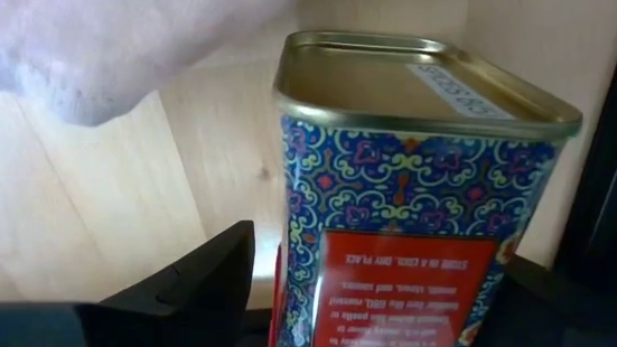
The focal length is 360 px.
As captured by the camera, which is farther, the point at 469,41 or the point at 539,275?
the point at 469,41

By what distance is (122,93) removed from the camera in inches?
3.00

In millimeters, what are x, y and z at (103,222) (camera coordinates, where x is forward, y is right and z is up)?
(141, -81, -19)

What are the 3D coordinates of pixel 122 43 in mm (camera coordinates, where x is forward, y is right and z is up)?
(68, -35, 25)

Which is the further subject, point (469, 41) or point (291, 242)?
point (469, 41)

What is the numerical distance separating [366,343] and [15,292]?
17.0 cm

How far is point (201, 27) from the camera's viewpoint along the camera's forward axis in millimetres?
70

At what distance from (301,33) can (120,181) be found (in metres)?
0.085

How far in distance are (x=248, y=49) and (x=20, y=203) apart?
0.353 feet

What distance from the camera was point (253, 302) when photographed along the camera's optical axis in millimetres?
166

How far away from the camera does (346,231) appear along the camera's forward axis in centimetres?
6.2

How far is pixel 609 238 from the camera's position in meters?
0.139

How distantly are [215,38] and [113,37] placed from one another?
0.062 feet

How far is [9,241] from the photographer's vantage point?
0.476 ft

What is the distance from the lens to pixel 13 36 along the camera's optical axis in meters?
0.065

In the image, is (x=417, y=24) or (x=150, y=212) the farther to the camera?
(x=150, y=212)

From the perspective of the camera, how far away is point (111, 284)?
15.9cm

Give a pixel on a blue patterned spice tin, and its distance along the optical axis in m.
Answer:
(409, 195), 0.058 m
